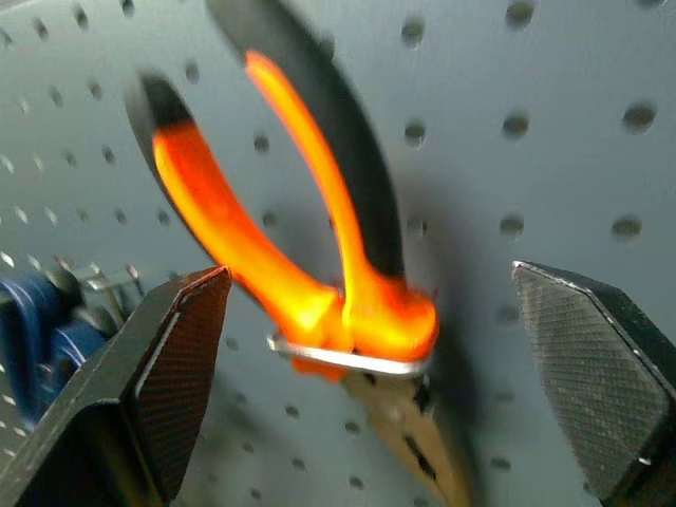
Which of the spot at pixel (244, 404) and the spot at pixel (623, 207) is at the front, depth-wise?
spot at pixel (623, 207)

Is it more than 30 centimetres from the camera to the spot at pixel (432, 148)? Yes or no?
no

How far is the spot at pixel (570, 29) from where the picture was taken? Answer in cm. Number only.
10

